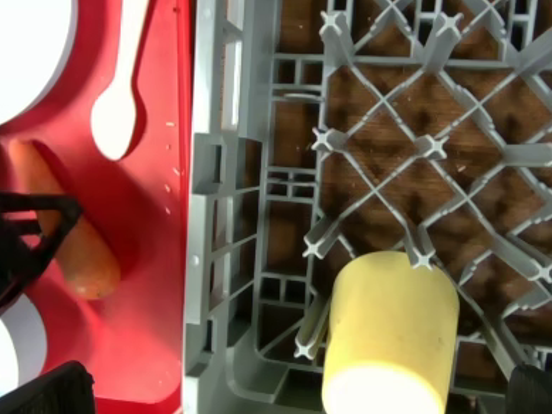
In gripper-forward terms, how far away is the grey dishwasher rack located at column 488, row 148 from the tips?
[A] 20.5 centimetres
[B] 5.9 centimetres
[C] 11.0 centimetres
[A] 20.5 centimetres
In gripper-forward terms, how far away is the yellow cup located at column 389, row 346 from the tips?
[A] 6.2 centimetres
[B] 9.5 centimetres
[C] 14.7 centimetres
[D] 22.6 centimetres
[B] 9.5 centimetres
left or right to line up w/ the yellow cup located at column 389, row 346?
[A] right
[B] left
[A] right
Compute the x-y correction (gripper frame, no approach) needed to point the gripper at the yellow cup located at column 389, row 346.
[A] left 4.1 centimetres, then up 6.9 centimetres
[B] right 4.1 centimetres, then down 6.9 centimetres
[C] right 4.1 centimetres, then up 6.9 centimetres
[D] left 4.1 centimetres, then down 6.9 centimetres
[B] right 4.1 centimetres, then down 6.9 centimetres
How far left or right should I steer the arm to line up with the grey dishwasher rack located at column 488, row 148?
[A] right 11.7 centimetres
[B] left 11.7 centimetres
[A] right 11.7 centimetres
